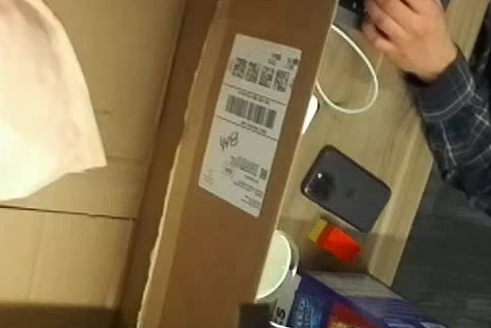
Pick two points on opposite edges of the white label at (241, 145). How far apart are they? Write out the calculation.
Physical span: about 15.5 cm
Edges: (227, 202), (269, 42)
Apparent span = sqrt((269 - 227)^2 + (202 - 42)^2) = 165 px
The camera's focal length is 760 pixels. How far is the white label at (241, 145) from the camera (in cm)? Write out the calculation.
Depth = focal length * physical span / apparent span = 760 * 15.5 / 165 = 71.4 cm
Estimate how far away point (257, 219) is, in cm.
69.9
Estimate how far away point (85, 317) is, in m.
0.93
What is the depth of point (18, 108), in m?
0.75
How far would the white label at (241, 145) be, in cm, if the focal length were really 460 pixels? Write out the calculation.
Depth = focal length * physical span / apparent span = 460 * 15.5 / 165 = 43.2 cm
